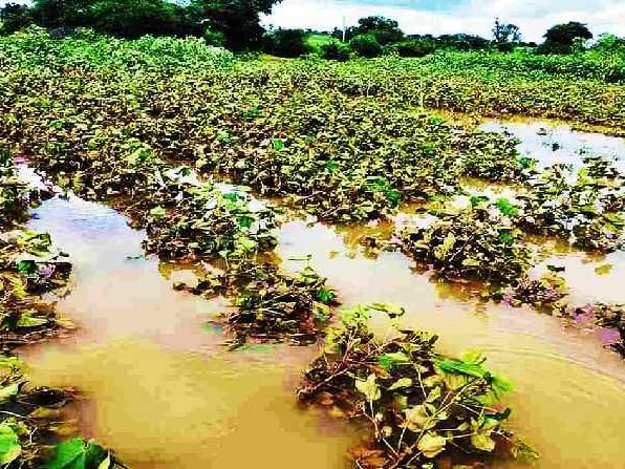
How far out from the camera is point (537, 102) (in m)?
17.2

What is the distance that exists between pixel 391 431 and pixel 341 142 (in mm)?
6895

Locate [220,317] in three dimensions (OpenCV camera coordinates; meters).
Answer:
(-0.67, 0.61, 4.50)

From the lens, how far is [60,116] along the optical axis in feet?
33.2

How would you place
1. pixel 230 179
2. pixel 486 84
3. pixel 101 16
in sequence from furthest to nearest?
1. pixel 101 16
2. pixel 486 84
3. pixel 230 179

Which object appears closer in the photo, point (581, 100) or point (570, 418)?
point (570, 418)

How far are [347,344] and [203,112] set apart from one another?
27.5 feet

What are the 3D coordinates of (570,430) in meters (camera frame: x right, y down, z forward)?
(1.44, 1.10, 3.45)

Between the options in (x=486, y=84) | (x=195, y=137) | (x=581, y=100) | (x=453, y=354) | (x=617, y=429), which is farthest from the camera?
(x=486, y=84)

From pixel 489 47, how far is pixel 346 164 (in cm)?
4267

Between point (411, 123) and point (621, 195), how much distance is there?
5.17 meters

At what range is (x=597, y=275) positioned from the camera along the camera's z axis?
5584mm

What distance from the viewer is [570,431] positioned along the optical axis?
344 cm

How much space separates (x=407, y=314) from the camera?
4.74 meters

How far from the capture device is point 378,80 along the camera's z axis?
20.4 metres

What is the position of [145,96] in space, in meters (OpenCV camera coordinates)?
(-3.60, -2.98, 13.18)

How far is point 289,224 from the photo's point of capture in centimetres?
669

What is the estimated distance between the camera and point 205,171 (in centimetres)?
868

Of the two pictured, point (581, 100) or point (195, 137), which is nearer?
point (195, 137)

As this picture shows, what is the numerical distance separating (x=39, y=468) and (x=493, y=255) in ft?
13.2

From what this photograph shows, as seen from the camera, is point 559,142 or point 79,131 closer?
point 79,131

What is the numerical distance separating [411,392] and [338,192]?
12.2 feet

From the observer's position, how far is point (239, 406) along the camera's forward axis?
11.6 feet
